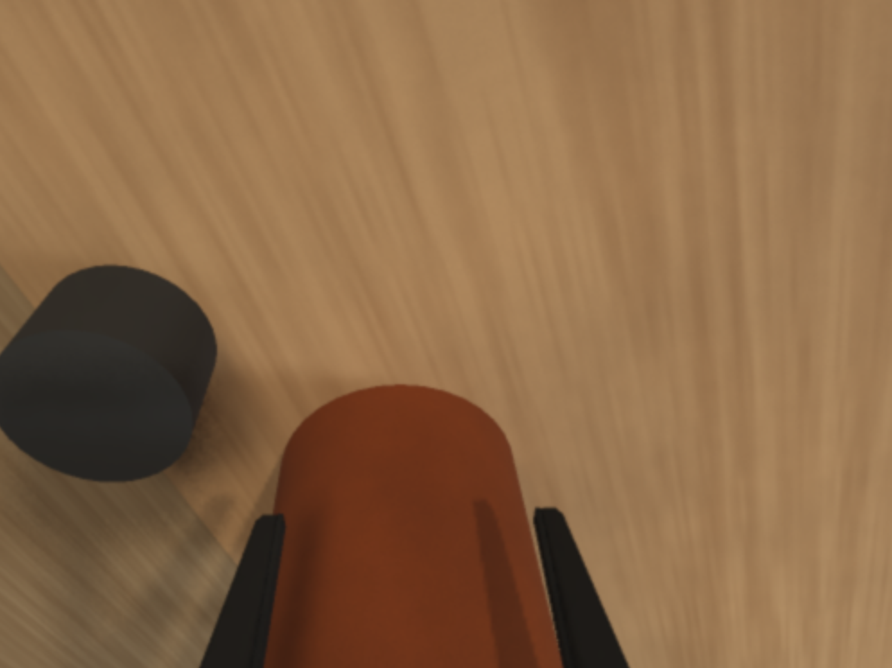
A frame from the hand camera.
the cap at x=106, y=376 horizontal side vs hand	left
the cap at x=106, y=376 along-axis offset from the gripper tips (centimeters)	3.1
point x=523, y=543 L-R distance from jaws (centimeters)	right by 2.9
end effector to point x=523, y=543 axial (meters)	0.016
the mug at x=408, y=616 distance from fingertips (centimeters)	2.0
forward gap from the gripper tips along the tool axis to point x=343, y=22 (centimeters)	6.7
